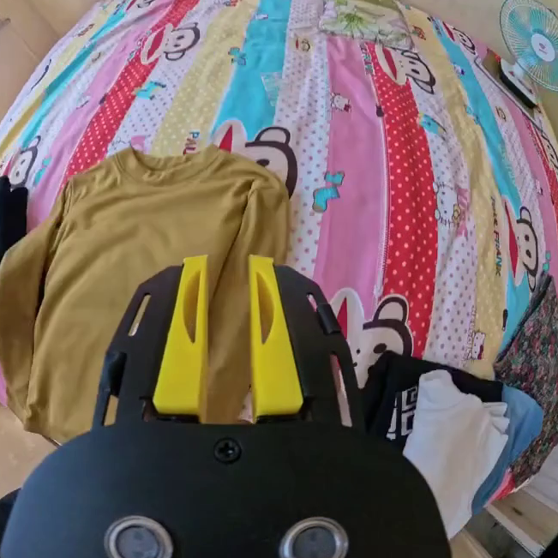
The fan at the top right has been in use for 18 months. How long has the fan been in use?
18 months
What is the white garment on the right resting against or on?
The white garment is lying on top of black and blue clothing.
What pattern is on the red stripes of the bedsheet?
The red stripes have small white polka dots.
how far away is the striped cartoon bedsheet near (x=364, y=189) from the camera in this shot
It's about 373mm away.
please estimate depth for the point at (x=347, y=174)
Depth: 375mm.
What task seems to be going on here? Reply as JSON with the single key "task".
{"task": "folding clothes"}
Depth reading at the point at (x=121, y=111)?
Close to 363mm.
